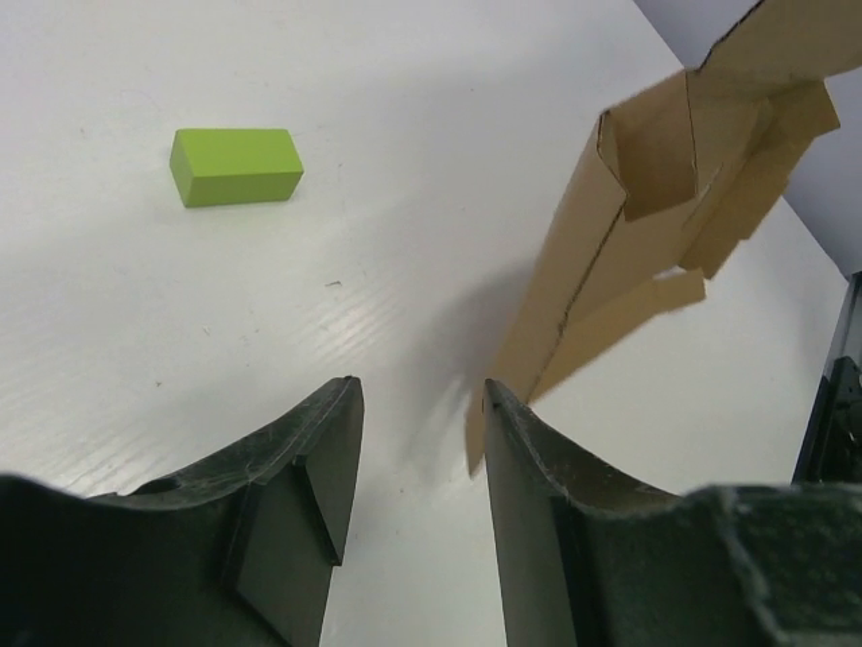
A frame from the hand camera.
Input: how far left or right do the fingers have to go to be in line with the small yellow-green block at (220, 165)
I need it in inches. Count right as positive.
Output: -3.5
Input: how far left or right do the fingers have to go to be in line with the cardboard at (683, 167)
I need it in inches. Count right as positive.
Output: 3.2
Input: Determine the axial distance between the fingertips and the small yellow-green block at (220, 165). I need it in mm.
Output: 112
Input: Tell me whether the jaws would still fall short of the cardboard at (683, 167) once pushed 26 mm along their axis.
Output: Yep.
